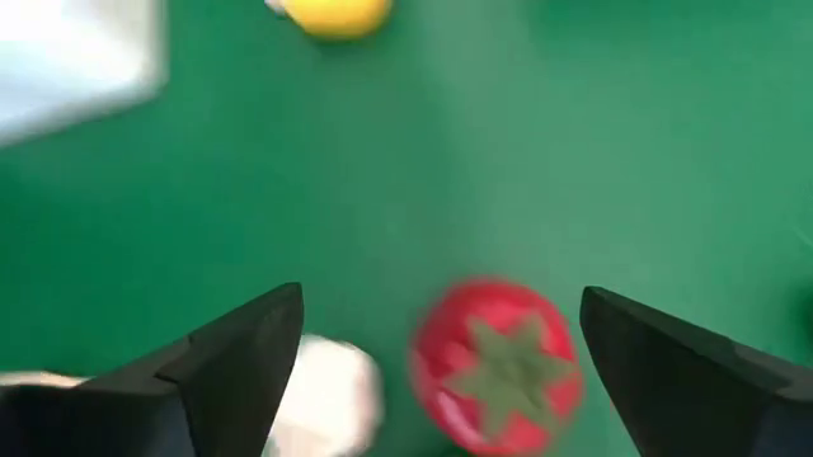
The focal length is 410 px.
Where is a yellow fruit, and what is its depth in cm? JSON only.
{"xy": [337, 19], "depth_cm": 25.5}
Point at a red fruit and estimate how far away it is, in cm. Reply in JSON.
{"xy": [496, 367], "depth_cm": 14.4}
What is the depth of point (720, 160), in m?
0.208
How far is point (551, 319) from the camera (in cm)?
15.8
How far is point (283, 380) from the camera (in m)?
0.094
